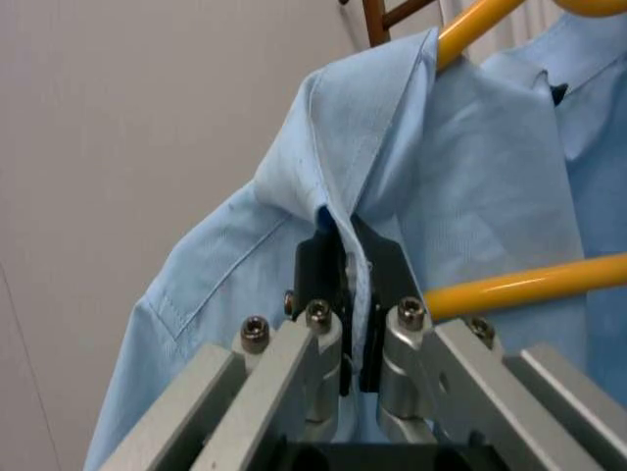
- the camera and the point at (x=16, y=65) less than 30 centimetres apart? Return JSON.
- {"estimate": false}
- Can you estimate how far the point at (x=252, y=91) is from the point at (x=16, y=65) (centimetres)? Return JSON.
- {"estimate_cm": 33.8}
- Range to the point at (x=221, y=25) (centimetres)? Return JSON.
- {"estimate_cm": 58.0}
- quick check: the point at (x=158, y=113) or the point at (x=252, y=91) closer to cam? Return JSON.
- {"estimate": "point at (x=158, y=113)"}
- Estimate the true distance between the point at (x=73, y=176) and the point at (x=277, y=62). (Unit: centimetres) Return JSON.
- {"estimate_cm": 39.3}
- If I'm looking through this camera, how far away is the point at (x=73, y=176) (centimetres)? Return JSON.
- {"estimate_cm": 43.4}
